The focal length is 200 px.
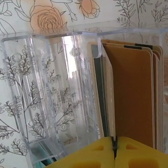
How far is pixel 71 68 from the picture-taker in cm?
18.4

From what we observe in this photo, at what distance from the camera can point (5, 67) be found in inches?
6.60

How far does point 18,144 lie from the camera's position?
0.628 feet

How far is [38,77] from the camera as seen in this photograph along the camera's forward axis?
0.178 metres

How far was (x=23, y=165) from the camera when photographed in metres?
0.200

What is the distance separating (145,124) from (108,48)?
0.163ft

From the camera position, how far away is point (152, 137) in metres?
0.112

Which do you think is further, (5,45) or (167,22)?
(167,22)

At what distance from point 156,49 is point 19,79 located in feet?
0.394

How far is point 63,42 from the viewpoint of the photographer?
17.5 cm

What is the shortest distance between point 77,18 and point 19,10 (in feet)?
0.155

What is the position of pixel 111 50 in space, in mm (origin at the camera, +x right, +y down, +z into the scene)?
(16, -19, 112)

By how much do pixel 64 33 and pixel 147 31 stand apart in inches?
3.29

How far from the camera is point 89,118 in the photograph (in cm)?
20.6

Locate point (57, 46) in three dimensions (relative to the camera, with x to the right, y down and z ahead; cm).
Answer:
(-2.2, -3.3, 17.5)

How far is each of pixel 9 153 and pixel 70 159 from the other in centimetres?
13.7

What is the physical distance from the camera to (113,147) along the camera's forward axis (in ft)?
0.264

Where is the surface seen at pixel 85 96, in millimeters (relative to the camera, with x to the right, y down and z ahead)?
(2, 12, 198)

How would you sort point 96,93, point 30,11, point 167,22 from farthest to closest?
point 167,22, point 30,11, point 96,93

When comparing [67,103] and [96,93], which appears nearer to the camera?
[96,93]

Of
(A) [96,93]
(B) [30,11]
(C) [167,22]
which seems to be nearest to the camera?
(A) [96,93]

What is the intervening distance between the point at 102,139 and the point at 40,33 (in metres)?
0.113
